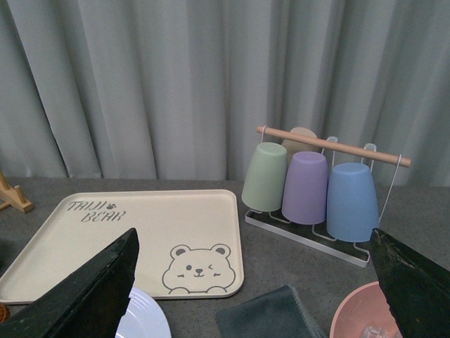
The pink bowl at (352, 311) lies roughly 29 centimetres from the fingertips.
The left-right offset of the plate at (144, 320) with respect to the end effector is 11 centimetres to the left.
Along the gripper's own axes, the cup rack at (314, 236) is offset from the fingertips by 15 centimetres to the right, 29 centimetres down and 31 centimetres forward.
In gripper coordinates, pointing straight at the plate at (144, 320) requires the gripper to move down.
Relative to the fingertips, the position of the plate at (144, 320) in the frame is lower.
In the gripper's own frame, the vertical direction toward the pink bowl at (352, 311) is down.
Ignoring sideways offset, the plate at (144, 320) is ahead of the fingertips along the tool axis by 14 centimetres.
